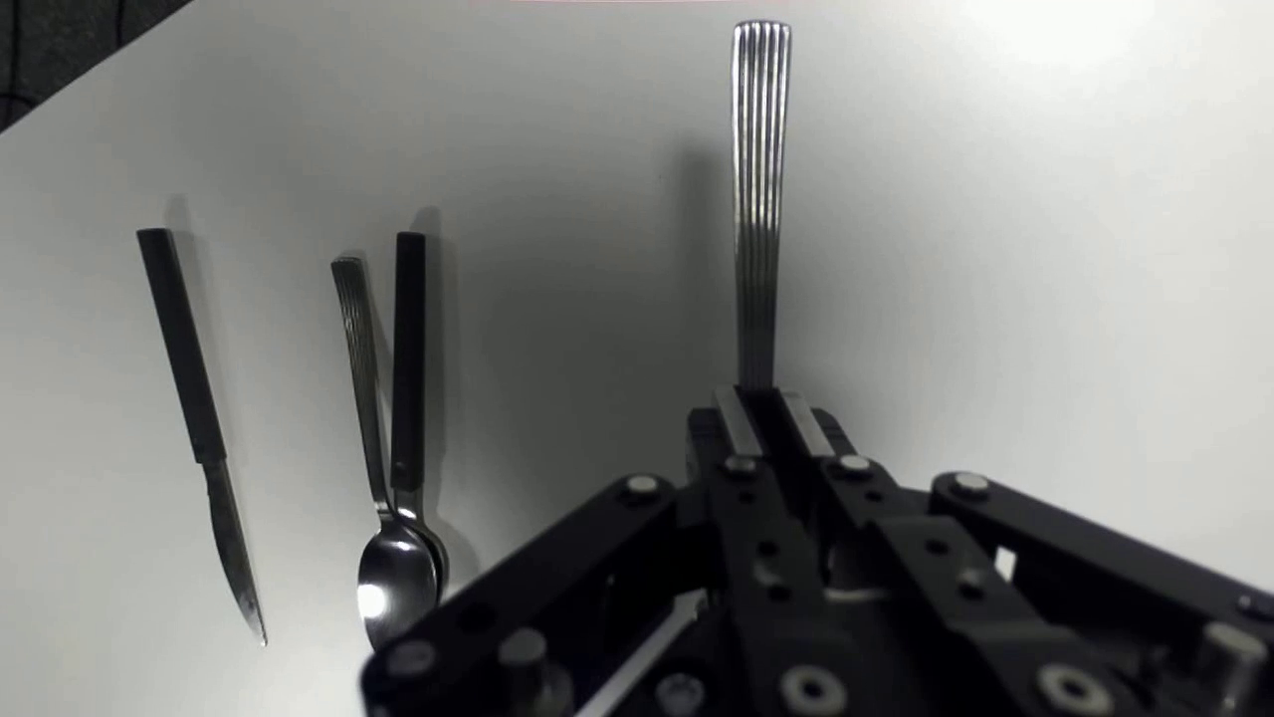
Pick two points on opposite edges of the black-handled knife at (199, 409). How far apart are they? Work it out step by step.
Real size ~ 21.3 cm
Endpoints: (153, 228), (257, 636)
Apparent size = sqrt((257 - 153)**2 + (636 - 228)**2) = 421 px
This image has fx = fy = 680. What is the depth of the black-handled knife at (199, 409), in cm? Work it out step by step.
Distance = focal length * real size / apparent size = 680 * 21.3 / 421 = 34.4 cm
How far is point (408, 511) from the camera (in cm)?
30.7
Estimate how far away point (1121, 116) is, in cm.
20.8
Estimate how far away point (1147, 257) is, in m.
0.216
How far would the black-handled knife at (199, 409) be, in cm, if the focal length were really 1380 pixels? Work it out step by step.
Distance = focal length * real size / apparent size = 1380 * 21.3 / 421 = 69.8 cm
